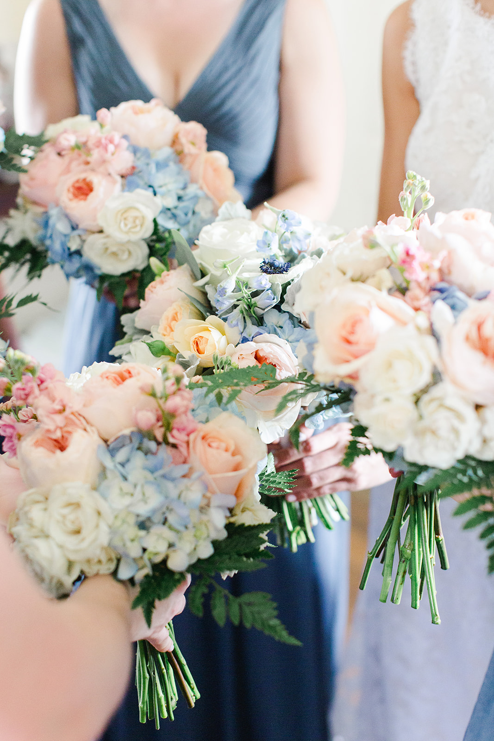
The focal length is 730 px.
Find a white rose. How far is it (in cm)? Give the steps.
Location: (443, 429)
Opposite edges: (427, 465), (458, 392)
Apparent size = sqrt((458 - 427)^2 + (465 - 392)^2) = 79 px
True size: about 5.7 cm
Distance from the camera = focal length * true size / apparent size = 730 * 5.7 / 79 = 52.7 cm
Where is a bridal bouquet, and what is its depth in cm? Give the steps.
Location: (242, 333)
Opposite edges: (212, 224), (301, 541)
Apparent size = sqrt((301 - 212)^2 + (541 - 224)^2) = 329 px
True size: about 36.0 cm
Distance from the camera = focal length * true size / apparent size = 730 * 36.0 / 329 = 79.9 cm
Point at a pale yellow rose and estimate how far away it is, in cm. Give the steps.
Location: (227, 455)
Opposite edges: (213, 420), (244, 499)
Apparent size = sqrt((244 - 213)^2 + (499 - 420)^2) = 85 px
True size: about 7.0 cm
Distance from the camera = focal length * true size / apparent size = 730 * 7.0 / 85 = 60.1 cm
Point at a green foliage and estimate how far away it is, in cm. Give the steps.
Location: (240, 610)
Opposite edges: (190, 589), (301, 644)
Apparent size = sqrt((301 - 190)^2 + (644 - 589)^2) = 124 px
True size: about 9.3 cm
Distance from the camera = focal length * true size / apparent size = 730 * 9.3 / 124 = 54.8 cm
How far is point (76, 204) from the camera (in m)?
0.96
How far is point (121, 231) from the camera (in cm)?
95.7
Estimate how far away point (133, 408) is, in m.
0.61
